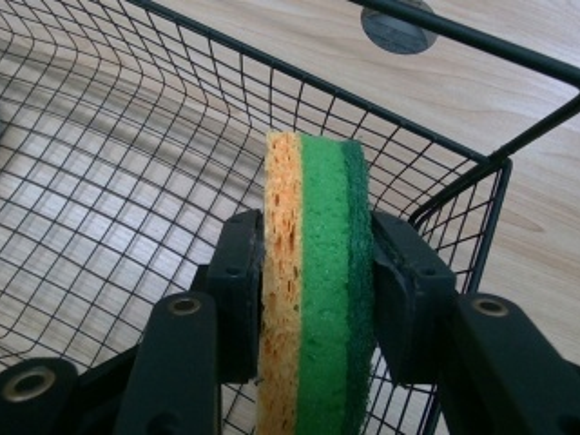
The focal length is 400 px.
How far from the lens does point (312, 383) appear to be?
76 millimetres

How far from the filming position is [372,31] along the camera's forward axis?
0.245 m

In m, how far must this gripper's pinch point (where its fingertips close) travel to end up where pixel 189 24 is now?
0.091

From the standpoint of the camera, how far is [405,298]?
75 mm

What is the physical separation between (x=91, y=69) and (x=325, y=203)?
196 millimetres

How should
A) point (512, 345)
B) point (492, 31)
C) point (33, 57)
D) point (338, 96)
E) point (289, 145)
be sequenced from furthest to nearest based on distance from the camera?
point (492, 31) → point (33, 57) → point (338, 96) → point (289, 145) → point (512, 345)

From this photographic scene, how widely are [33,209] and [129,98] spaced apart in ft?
0.250

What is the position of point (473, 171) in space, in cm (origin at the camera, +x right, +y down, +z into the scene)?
(6.6, -1.7, 14.4)

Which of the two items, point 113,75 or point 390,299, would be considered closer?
point 390,299

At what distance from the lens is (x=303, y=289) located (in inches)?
3.09

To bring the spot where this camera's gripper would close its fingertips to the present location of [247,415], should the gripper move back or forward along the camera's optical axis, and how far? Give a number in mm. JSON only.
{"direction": "forward", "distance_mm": 59}

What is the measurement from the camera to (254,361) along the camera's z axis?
0.077 m

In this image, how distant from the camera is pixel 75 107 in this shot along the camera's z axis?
0.208 metres

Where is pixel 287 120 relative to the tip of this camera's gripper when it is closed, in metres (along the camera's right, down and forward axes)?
(-0.007, -0.060, 0.106)

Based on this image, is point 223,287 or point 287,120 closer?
point 223,287

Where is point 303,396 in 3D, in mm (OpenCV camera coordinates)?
(3, 34, 75)

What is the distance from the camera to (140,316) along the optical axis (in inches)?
7.04

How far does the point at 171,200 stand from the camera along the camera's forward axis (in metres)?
0.198

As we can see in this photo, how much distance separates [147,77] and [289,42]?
0.085 metres

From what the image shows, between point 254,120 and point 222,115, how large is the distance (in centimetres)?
1.8

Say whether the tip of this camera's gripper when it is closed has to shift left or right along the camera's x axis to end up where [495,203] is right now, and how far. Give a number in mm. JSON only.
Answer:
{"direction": "right", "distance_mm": 60}

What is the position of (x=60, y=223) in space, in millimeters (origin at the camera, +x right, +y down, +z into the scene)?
(-112, 3, 189)

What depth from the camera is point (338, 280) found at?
79mm

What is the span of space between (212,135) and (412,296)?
162 mm

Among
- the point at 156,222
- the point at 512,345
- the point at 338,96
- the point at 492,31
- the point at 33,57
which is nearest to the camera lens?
the point at 512,345

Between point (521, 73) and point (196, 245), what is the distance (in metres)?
0.220

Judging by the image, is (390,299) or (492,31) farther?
(492,31)
